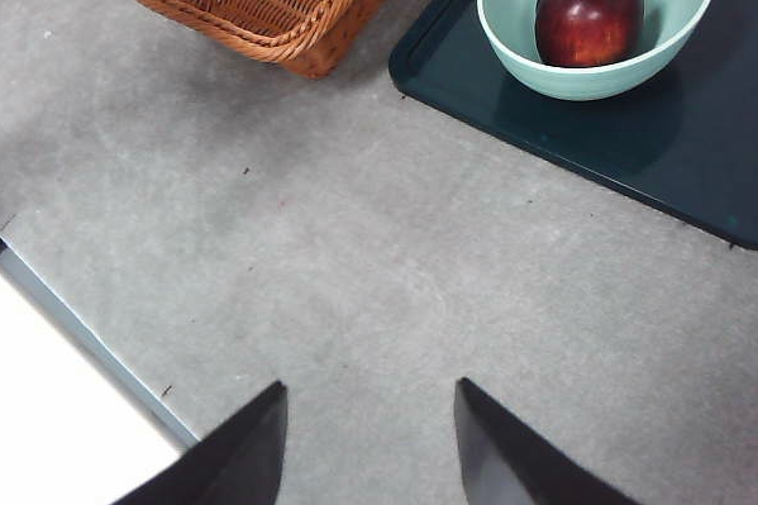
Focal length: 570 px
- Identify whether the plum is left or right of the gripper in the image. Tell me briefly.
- Right, that's it.
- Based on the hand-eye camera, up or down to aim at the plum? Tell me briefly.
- Up, toward the plum.
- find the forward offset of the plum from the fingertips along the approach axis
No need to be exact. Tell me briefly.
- 225 mm from the fingertips.
